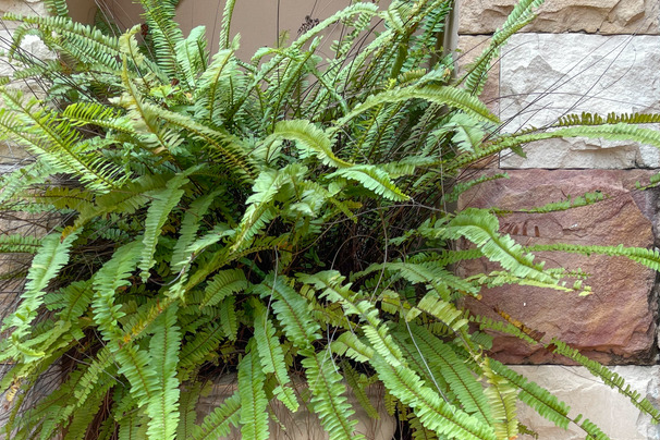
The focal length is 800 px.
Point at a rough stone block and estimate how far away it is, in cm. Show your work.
Pixel: (608, 277)
Edge pixels: (549, 172), (603, 362)
Size in pixels = sqrt((603 - 549)**2 + (362 - 172)**2) = 198 px
True size ~ 35.4 cm
Distance = focal length * true size / size in pixels = 800 * 35.4 / 198 = 143.0 cm
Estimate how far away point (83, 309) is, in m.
1.179
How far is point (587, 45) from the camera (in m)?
1.459
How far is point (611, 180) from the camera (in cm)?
144.5
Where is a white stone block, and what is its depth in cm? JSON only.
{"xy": [578, 90], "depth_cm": 145.5}
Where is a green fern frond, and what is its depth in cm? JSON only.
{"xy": [163, 388], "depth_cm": 109.4}
